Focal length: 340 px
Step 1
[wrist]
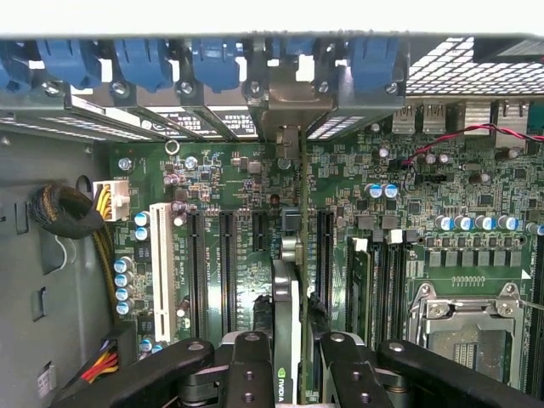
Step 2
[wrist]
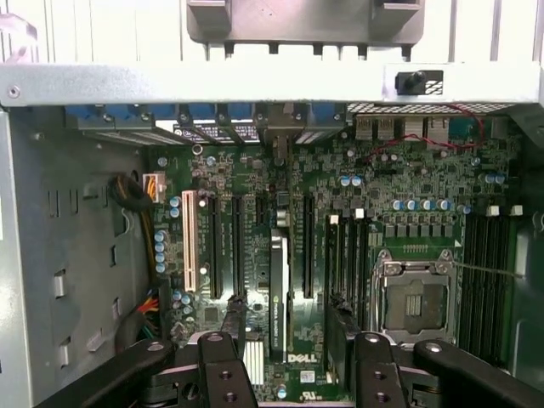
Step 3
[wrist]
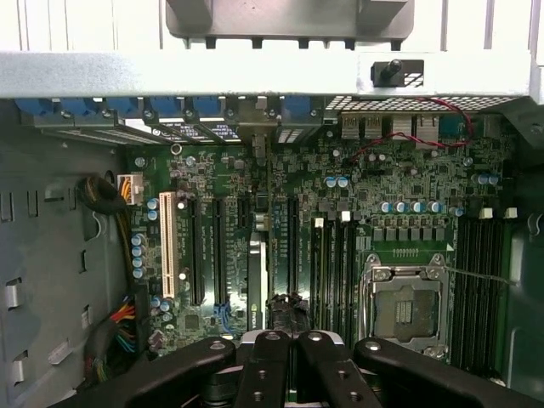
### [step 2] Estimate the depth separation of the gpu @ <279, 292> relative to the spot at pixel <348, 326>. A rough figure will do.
I'd say 11 cm.

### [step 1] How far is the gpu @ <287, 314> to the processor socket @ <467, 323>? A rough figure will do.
That's roughly 15 cm.

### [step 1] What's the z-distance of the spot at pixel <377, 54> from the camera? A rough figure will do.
The depth is 9 cm.

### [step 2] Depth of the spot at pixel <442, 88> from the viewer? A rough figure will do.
Around 14 cm.

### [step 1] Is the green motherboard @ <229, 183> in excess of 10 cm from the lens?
yes

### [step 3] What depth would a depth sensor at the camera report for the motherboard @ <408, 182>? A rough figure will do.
Its depth is about 28 cm.

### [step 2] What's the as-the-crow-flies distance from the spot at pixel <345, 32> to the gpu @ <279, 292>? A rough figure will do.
My estimate is 23 cm.

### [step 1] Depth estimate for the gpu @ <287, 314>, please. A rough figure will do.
It's 14 cm away.

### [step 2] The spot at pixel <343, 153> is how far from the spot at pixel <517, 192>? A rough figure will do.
That's roughly 16 cm.

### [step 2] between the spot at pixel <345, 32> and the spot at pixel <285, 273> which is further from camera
Farther: the spot at pixel <345, 32>

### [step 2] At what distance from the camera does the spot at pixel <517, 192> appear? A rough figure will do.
Roughly 29 cm.

